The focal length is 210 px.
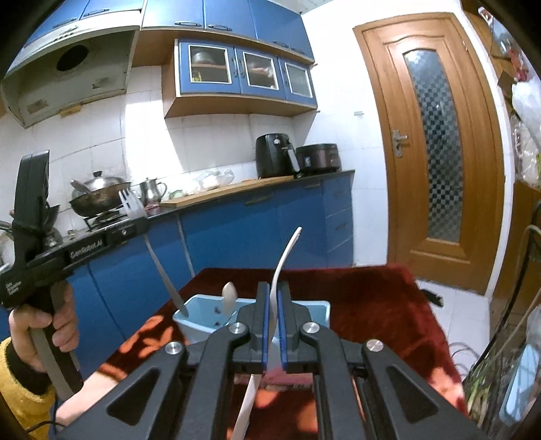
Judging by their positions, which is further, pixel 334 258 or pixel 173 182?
pixel 334 258

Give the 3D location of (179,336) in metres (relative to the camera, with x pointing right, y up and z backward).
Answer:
(-0.177, -0.197, -0.340)

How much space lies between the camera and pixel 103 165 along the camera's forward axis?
2.681 ft

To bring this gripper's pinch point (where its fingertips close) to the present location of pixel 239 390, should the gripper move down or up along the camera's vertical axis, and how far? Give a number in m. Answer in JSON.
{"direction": "down", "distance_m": 0.173}

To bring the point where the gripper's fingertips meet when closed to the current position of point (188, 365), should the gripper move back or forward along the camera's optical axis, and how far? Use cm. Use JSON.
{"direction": "back", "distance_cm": 6.9}

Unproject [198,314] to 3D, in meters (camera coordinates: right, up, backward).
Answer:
(-0.108, -0.118, -0.281)

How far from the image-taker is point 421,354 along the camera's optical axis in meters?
0.203

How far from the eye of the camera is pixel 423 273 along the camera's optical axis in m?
1.169

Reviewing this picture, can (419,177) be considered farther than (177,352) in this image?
Yes

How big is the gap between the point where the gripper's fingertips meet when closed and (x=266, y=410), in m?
0.186

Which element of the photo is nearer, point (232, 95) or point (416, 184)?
point (232, 95)

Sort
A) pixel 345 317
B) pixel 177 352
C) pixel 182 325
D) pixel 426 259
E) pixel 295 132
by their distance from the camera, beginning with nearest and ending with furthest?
pixel 177 352 < pixel 182 325 < pixel 345 317 < pixel 426 259 < pixel 295 132

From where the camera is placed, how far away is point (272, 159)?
3.883 feet

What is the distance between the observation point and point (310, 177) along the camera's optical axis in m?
1.096

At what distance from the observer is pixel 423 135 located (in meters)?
0.922

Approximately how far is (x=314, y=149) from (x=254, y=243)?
31.70 inches

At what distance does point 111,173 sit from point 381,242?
1.844m

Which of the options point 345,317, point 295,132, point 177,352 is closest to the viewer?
point 177,352

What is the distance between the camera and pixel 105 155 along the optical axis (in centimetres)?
81.1

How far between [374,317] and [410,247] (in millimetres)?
1232

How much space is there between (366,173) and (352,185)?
0.515 feet

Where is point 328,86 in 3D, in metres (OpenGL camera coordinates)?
(0.447, 1.148, -1.261)

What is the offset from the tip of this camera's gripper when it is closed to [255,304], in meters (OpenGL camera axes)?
(-0.008, 0.003, 0.033)

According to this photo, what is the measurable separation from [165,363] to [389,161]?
4.889 ft

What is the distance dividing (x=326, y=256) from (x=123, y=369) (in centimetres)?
128.1

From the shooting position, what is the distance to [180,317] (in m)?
0.246

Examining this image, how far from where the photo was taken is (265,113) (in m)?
1.411
